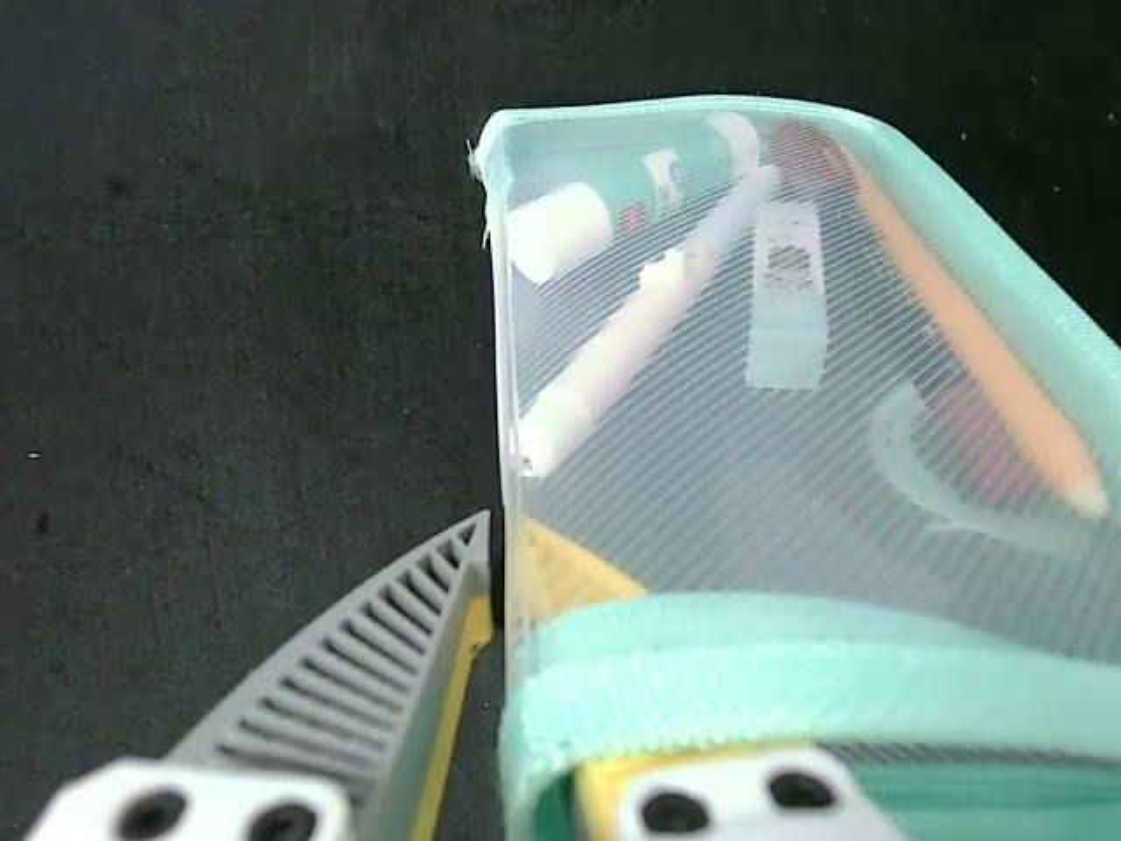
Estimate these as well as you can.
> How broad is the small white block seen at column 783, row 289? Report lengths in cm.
About 2.0 centimetres
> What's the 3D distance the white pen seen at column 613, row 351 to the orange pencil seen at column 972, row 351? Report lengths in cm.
About 9.0 centimetres
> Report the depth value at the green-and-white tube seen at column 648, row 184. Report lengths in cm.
About 24.3 centimetres
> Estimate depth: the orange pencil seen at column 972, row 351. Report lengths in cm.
About 20.0 centimetres
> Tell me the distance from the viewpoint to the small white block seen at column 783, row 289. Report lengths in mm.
About 230 millimetres
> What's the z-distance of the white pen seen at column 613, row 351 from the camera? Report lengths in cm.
About 22.1 centimetres
